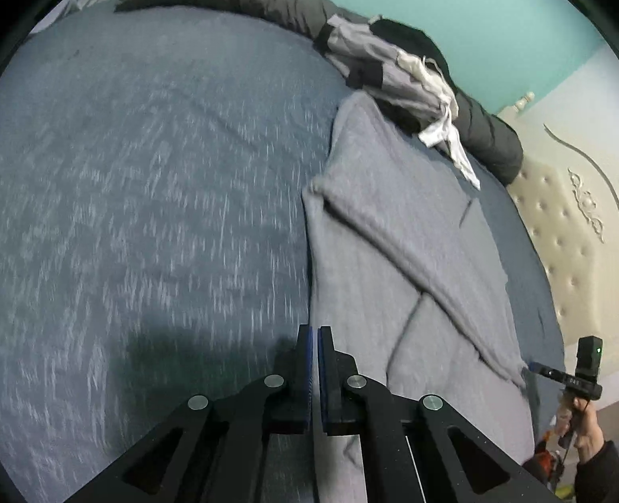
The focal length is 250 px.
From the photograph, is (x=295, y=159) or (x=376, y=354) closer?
(x=376, y=354)

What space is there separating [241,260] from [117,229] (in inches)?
3.30

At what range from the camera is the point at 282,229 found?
0.18 m

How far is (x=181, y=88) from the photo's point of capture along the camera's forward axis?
0.19 meters

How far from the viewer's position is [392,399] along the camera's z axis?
0.213ft

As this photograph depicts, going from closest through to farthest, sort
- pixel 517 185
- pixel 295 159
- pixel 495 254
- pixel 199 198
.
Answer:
pixel 199 198 < pixel 295 159 < pixel 495 254 < pixel 517 185

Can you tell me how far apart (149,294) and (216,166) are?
0.354 feet

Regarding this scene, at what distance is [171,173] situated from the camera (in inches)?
5.89

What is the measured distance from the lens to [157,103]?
0.17 m

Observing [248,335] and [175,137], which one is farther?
[175,137]

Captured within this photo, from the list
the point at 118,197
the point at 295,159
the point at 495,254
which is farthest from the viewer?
the point at 495,254

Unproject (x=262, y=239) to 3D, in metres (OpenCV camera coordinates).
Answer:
(-0.032, -0.008, 0.169)

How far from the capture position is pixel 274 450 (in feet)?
0.35

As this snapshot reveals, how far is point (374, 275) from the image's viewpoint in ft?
0.68

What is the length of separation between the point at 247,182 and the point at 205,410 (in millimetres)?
161

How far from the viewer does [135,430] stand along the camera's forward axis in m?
0.07

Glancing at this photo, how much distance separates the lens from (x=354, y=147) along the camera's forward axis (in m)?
0.27

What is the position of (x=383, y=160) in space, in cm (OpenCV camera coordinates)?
(9.4, -11.8, 29.3)

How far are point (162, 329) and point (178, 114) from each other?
183 mm

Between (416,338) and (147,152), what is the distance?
0.27 metres

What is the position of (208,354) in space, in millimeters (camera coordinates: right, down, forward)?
(-56, 56, 119)

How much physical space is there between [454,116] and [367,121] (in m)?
0.40

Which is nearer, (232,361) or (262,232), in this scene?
(232,361)
